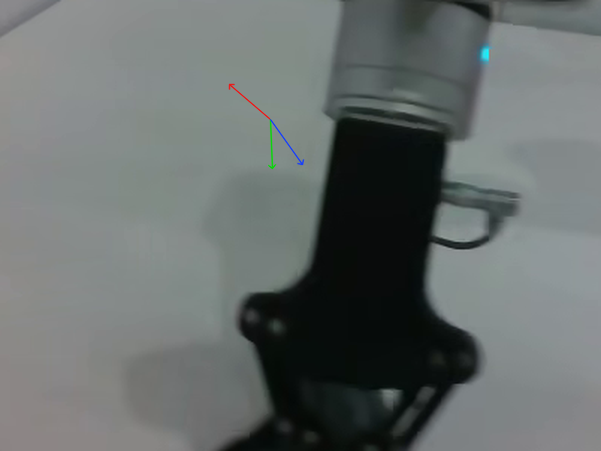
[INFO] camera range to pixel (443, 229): 21.6 inches.
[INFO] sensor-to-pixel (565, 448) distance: 16.0 inches.
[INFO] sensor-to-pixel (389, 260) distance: 11.8 inches.
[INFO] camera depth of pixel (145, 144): 24.0 inches.
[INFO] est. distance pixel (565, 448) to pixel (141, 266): 9.2 inches.
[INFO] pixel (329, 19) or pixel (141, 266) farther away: Pixel (329, 19).
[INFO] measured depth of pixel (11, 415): 15.6 inches.
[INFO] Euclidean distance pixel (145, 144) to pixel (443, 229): 8.2 inches.
